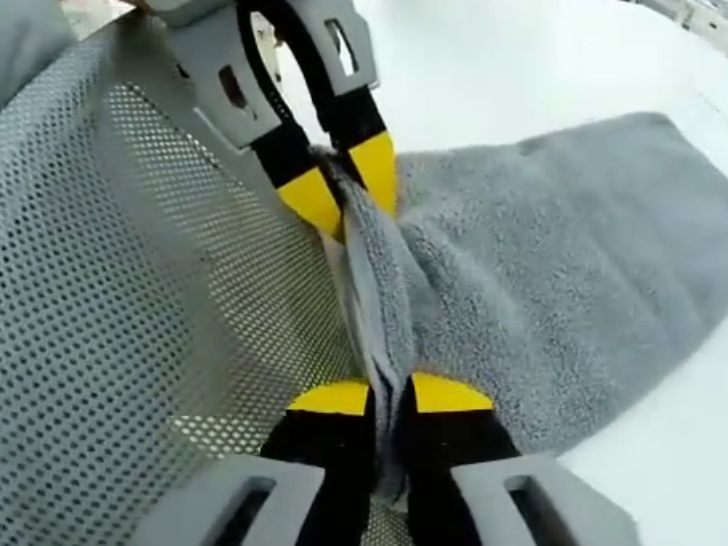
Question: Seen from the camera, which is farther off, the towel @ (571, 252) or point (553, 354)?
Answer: towel @ (571, 252)

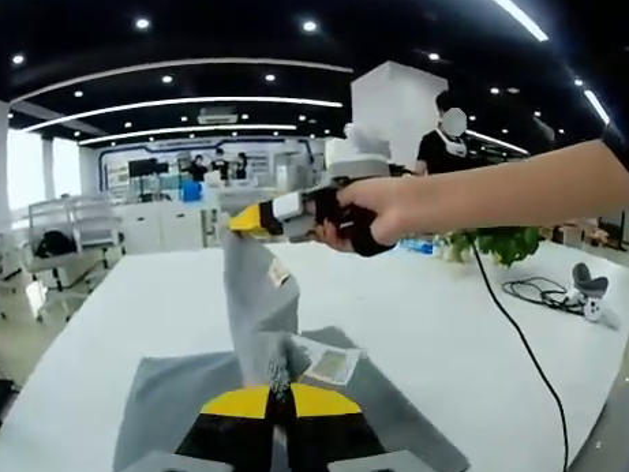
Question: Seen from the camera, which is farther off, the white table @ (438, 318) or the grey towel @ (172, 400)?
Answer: white table

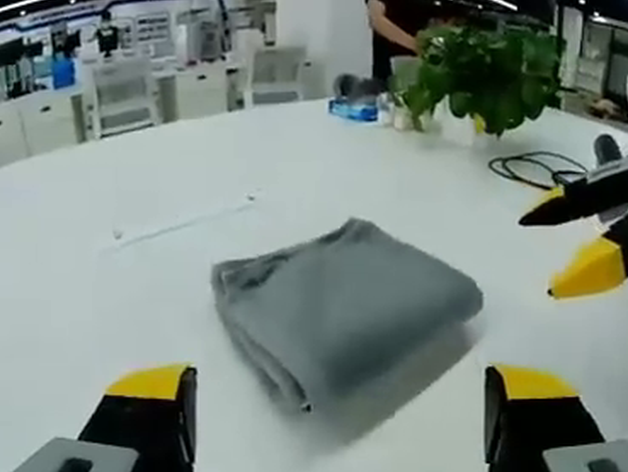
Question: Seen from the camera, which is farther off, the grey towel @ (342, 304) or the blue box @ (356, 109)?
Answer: blue box

